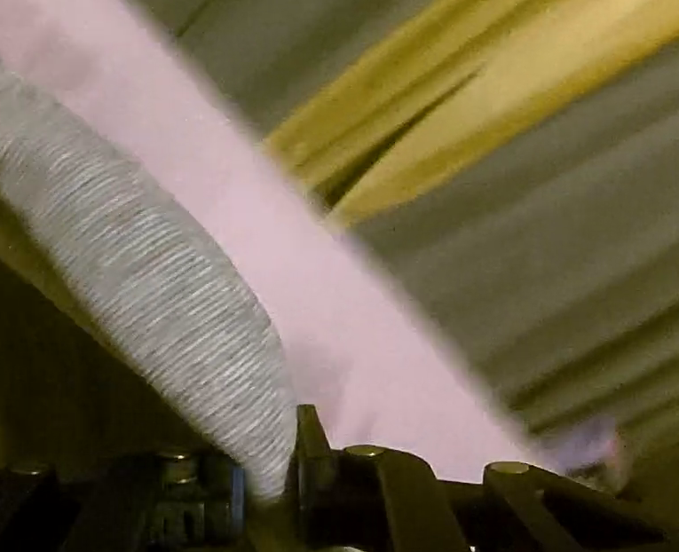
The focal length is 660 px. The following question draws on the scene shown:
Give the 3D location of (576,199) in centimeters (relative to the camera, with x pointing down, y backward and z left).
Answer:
(-15.3, -129.4, -48.2)

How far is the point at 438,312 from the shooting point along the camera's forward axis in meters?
1.51

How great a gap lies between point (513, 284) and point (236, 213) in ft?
3.65

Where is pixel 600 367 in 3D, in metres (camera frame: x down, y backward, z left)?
(0.224, -1.563, -0.649)

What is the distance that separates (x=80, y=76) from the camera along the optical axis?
0.37 m

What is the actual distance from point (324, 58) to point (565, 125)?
46.9 cm

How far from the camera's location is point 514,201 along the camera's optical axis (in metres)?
1.32

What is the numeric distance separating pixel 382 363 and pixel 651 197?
99.3 centimetres

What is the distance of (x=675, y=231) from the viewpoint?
4.277 feet

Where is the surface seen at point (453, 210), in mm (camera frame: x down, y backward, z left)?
(-131, -1346, -233)

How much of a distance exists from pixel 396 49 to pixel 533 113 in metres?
0.27

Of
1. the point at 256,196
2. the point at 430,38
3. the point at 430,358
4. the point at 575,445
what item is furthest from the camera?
the point at 575,445

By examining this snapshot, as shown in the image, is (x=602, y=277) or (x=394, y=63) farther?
(x=602, y=277)

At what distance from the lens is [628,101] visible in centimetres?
114.6

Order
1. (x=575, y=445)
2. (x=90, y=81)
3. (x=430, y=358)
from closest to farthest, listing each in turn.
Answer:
1. (x=90, y=81)
2. (x=430, y=358)
3. (x=575, y=445)

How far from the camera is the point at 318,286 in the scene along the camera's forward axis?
48.4 centimetres

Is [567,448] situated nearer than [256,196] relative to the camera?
No

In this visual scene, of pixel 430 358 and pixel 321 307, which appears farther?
pixel 430 358

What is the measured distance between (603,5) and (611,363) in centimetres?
88.5

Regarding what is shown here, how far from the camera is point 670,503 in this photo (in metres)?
1.46

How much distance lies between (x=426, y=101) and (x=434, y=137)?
71 mm

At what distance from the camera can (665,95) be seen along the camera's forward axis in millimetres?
1123

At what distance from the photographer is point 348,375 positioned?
18.26 inches
